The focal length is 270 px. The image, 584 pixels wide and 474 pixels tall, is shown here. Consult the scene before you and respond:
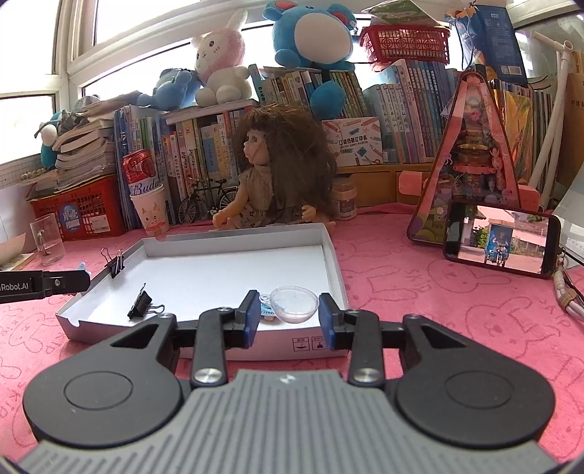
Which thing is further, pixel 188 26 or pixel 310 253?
pixel 188 26

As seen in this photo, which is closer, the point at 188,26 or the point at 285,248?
the point at 285,248

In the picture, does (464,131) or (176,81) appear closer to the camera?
(464,131)

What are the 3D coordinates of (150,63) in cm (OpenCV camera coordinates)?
(-42.6, -52.5, 64.3)

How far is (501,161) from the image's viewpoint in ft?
0.86

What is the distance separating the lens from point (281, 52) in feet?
1.57

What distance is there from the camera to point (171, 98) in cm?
53.8

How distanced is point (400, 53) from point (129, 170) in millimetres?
617

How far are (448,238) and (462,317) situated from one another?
13.0 centimetres

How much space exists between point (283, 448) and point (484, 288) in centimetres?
29.9

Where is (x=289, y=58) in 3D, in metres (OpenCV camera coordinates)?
(0.001, -0.366, 0.489)

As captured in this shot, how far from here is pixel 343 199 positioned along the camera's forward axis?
0.47 metres

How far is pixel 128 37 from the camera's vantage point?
1.900 ft

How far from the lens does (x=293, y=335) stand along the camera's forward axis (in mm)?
187

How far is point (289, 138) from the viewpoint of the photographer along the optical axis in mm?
399

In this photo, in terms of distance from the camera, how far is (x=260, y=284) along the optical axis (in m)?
0.31

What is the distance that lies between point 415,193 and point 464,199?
91mm
